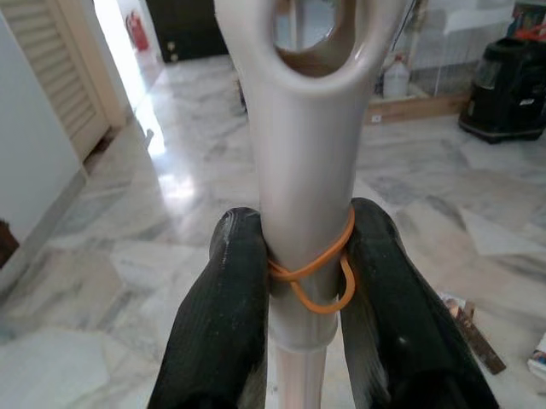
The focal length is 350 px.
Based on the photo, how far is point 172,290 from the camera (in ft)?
3.574

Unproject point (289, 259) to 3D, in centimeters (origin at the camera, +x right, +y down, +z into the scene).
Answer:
(0.3, 1.2, 7.7)

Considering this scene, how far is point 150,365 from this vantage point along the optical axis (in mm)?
896

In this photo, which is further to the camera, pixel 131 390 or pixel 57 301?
pixel 57 301

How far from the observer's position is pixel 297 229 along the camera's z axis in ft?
0.236

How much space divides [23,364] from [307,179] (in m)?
1.185

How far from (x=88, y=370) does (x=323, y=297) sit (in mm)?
1041

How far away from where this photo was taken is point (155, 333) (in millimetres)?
968

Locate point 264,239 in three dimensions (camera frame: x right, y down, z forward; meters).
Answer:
(-0.003, 0.008, 0.078)

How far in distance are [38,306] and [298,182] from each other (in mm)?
1315

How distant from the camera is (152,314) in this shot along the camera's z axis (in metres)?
1.020

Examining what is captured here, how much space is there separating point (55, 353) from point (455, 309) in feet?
3.475

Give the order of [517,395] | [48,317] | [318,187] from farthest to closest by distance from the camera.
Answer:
[48,317], [517,395], [318,187]

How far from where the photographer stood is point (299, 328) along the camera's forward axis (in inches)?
3.86

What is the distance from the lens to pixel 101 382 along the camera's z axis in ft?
2.865

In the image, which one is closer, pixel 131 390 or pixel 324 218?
pixel 324 218

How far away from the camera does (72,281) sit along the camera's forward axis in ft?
3.839
